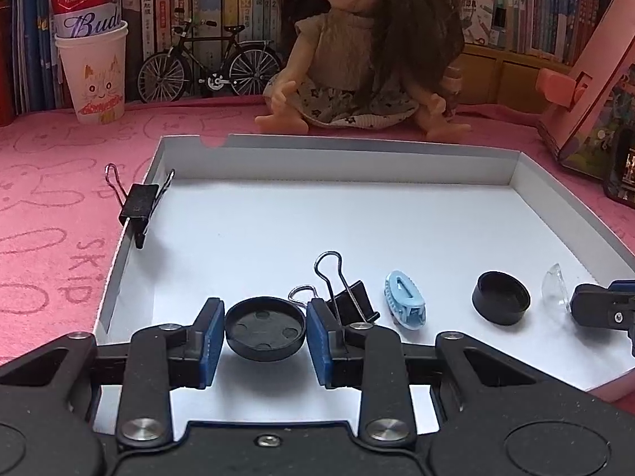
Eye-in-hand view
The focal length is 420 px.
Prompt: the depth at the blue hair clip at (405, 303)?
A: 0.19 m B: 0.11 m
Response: A

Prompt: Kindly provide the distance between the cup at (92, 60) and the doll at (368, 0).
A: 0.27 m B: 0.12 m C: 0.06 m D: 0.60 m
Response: A

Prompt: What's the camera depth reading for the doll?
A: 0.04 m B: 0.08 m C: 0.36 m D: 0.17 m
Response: C

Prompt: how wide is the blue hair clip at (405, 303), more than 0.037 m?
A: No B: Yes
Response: A

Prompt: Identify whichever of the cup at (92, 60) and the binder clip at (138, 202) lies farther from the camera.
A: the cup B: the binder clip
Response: A

